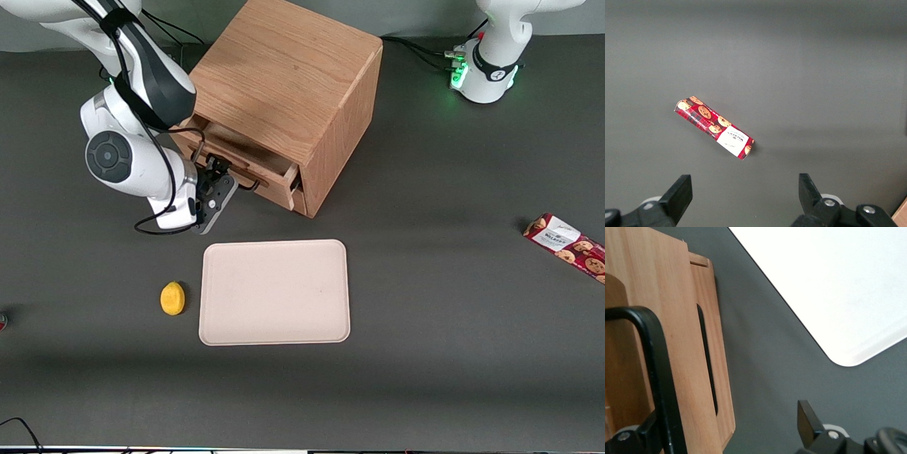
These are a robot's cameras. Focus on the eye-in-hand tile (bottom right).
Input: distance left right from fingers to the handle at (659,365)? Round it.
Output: I'd say 4 centimetres left.
